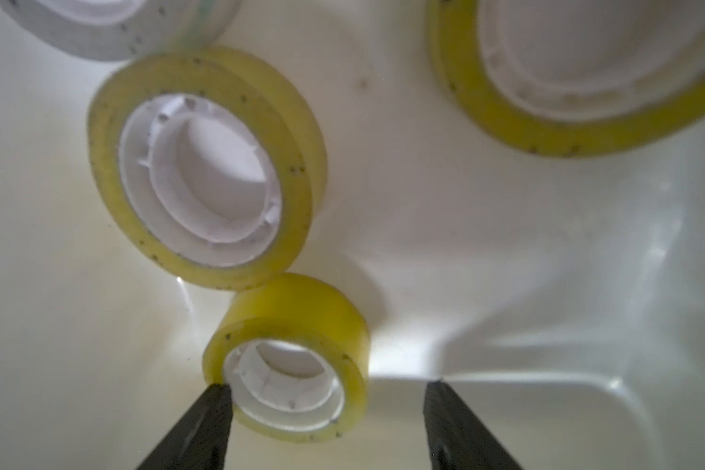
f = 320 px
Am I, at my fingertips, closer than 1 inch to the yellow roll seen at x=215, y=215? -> No.
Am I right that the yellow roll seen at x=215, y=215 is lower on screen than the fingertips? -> No.
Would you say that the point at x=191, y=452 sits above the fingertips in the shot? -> No.
